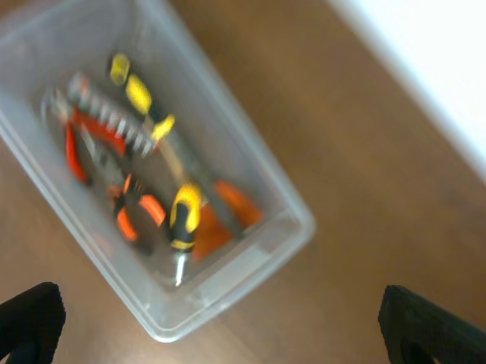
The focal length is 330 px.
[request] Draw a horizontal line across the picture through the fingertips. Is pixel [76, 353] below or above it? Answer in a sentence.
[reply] In the picture, pixel [76, 353] is below the fingertips.
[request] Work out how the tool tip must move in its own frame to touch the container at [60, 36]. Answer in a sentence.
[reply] To bring the fingertips to the container at [60, 36], the gripper must move 7.6 inches left, 2.6 inches up and 13.8 inches forward.
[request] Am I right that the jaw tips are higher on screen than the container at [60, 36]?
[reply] No.
